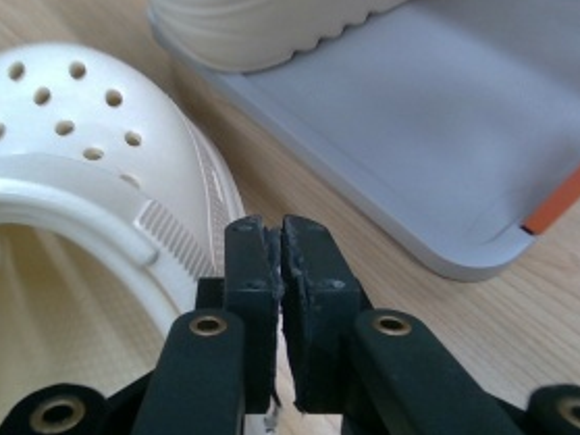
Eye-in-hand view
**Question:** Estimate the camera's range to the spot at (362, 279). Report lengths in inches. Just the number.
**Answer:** 7.2

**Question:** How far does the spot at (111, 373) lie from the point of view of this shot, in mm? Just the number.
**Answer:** 167

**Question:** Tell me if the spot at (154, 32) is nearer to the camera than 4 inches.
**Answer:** nope

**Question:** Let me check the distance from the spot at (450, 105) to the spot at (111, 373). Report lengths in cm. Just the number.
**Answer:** 18.5

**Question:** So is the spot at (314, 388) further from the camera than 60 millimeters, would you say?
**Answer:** yep

